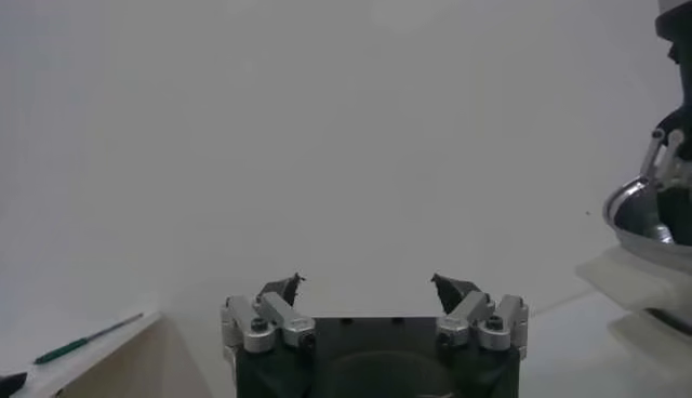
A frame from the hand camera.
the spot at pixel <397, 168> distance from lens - 59 centimeters
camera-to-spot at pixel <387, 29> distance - 56 centimeters
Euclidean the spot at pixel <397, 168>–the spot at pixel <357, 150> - 7 centimeters
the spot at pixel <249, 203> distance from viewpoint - 61 centimeters
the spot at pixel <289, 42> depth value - 57 centimeters
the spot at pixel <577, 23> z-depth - 54 centimeters
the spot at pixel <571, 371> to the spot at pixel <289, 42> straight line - 63 centimeters
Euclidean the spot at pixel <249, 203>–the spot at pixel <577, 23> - 60 centimeters
